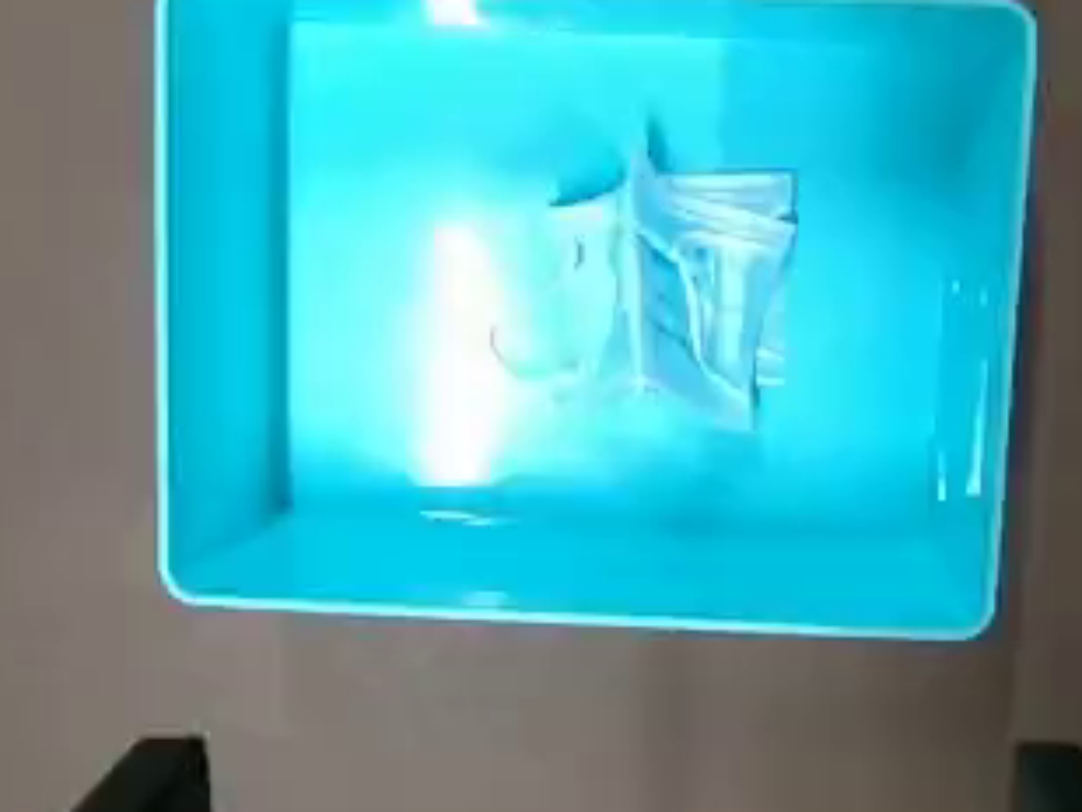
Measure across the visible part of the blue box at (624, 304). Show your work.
True size ≈ 32.3 cm
Edge pixels: (158, 286), (1012, 319)
Apparent size = √((1012 − 158)² + (319 − 286)²) = 855 px
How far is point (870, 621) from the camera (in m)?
0.520
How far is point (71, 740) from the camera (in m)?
0.631
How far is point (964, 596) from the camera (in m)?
0.533
